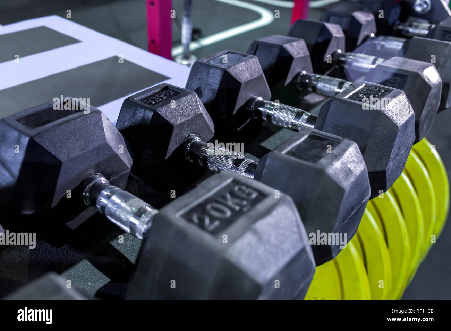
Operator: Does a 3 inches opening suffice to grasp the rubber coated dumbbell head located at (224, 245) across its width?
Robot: No.
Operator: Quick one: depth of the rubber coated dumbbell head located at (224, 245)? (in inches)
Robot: 19.5
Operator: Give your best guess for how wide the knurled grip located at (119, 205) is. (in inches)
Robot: 1.4
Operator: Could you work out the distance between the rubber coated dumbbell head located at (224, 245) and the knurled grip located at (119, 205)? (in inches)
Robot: 7.1
